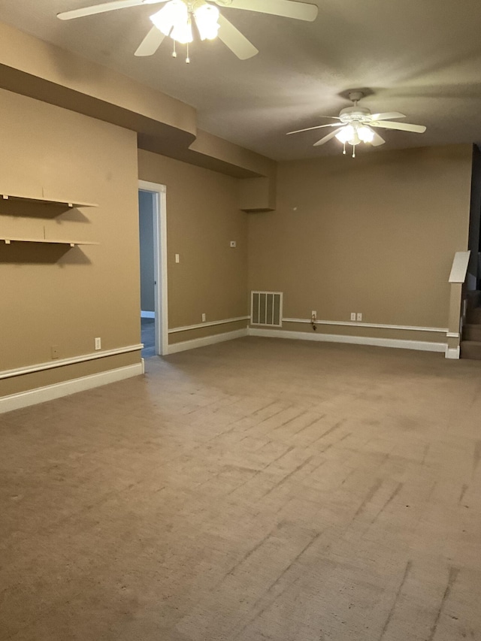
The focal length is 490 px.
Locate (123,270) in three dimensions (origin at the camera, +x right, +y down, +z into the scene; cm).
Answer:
(-119, -51, 496)

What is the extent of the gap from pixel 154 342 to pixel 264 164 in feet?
10.0

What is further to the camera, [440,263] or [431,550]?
[440,263]

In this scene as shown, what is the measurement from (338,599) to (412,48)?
361cm

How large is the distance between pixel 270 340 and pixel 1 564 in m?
5.67

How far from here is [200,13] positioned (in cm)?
251

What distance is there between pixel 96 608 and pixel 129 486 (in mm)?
917

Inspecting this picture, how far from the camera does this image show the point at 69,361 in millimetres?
4387

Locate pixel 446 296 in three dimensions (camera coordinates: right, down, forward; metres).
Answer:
(2.76, -0.32, 6.51)

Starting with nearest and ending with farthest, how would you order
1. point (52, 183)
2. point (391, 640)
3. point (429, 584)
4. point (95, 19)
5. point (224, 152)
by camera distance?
1. point (391, 640)
2. point (429, 584)
3. point (95, 19)
4. point (52, 183)
5. point (224, 152)

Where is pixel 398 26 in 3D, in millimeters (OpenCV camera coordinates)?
(1055, -1959, 3236)

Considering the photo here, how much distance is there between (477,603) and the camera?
1.74 m

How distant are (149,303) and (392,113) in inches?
261

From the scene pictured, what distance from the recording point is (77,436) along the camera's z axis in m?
3.35

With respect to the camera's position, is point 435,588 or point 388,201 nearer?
point 435,588

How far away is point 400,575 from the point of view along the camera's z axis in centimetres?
189

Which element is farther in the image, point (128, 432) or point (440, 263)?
point (440, 263)

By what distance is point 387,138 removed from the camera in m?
5.96

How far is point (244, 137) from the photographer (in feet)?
19.8

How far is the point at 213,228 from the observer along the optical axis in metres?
6.98

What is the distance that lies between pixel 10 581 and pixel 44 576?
0.12m

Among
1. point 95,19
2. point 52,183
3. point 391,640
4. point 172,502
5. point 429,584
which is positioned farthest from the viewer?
point 52,183

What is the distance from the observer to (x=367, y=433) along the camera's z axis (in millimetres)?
3418
